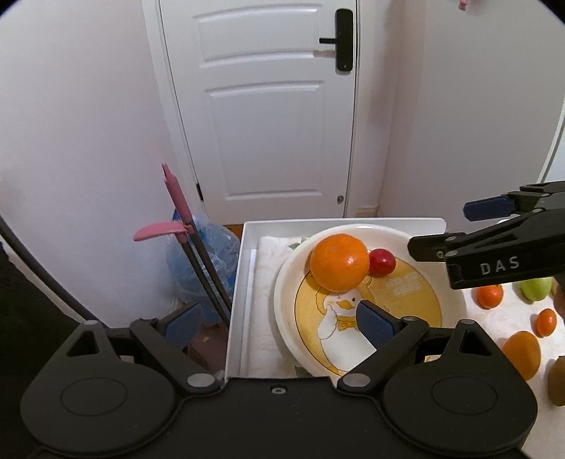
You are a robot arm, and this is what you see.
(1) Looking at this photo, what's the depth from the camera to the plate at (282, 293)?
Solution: Roughly 25.0 centimeters.
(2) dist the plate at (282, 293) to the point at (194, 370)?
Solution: Roughly 18.8 centimeters.
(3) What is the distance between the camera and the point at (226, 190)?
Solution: Roughly 131.6 centimeters.
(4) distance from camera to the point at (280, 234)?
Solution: Roughly 32.4 centimeters.
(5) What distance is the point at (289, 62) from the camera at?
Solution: Roughly 85.9 centimeters.
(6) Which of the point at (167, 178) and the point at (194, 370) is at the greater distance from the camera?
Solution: The point at (167, 178).
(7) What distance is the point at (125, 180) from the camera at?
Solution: Roughly 74.2 centimeters.
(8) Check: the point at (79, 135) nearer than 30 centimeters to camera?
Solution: No.
